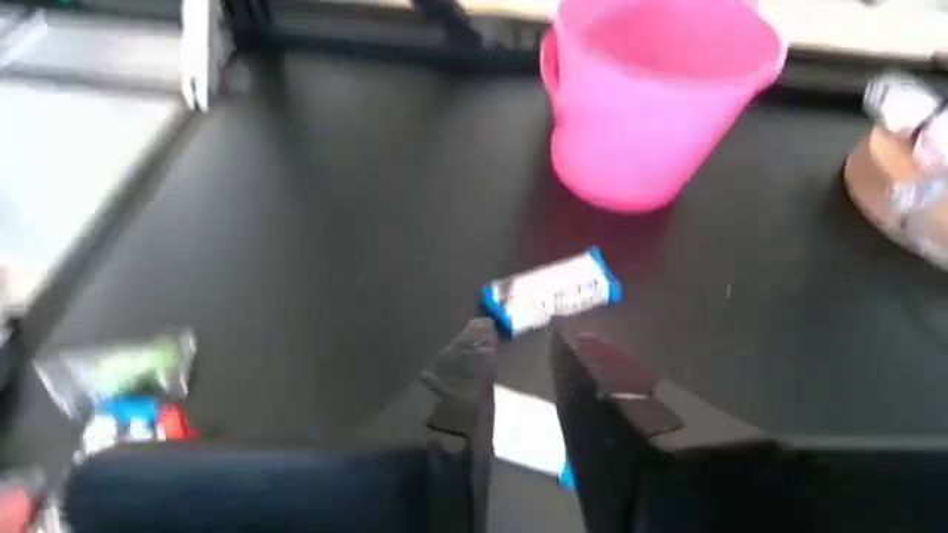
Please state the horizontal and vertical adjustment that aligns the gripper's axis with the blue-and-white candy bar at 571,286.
right by 54 mm, down by 69 mm
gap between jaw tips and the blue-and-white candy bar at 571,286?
213 mm
